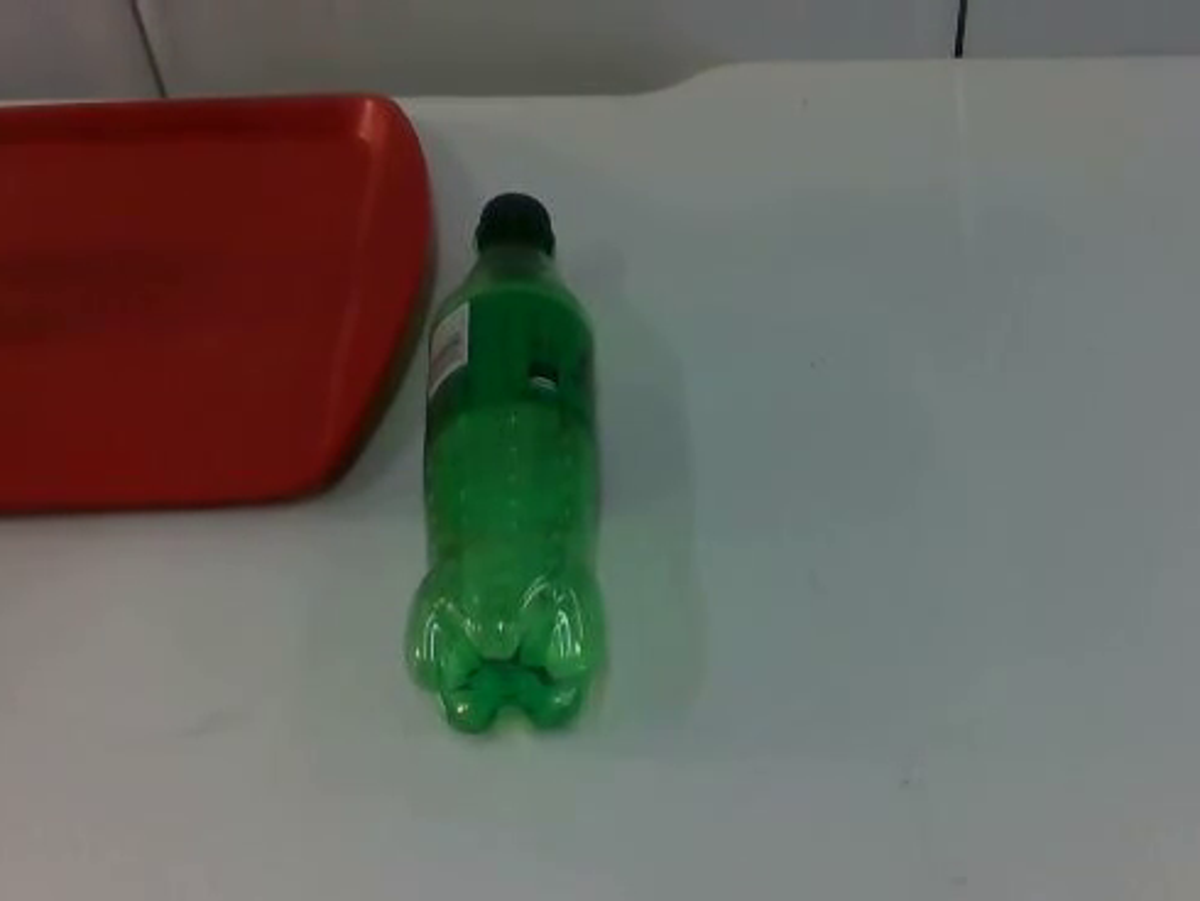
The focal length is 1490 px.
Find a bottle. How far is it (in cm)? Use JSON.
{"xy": [505, 635], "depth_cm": 44.8}
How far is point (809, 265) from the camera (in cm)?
62.9
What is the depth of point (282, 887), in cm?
44.8
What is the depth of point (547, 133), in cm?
69.8
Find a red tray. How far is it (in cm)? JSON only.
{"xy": [167, 319], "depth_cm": 61.4}
